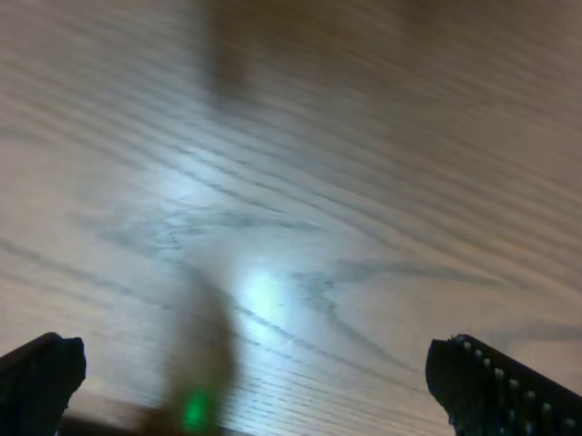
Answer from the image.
So how far away from us is the surface at column 481, row 28 in this picture? -> Approximately 16.8 cm.
How do the surface at column 212, row 87 and the surface at column 364, row 260 compare, which is closer to the camera? -> I'd say the surface at column 212, row 87.
Relative to the camera, is the surface at column 238, row 320 farther off than the surface at column 563, row 132? -> yes
the surface at column 138, row 103 vs the surface at column 286, row 242, which is further away -> The surface at column 286, row 242 is the farther one.
Checking: how far is the surface at column 563, row 132 from the surface at column 481, row 28? -> Looks like 6.3 cm.
How far is the surface at column 286, row 242 from the surface at column 364, row 260? -> Approximately 4.3 cm.
